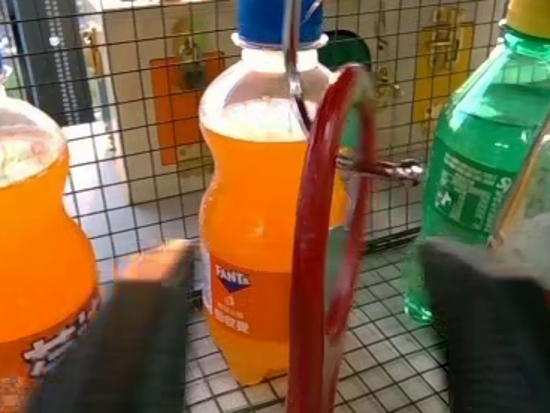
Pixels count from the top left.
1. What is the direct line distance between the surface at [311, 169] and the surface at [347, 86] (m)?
0.02 meters
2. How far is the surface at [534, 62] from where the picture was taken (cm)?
22 centimeters
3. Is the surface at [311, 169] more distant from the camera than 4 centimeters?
Yes
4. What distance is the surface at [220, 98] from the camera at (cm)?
22 centimeters
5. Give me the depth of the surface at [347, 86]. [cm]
10 centimeters
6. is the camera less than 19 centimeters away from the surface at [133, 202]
No
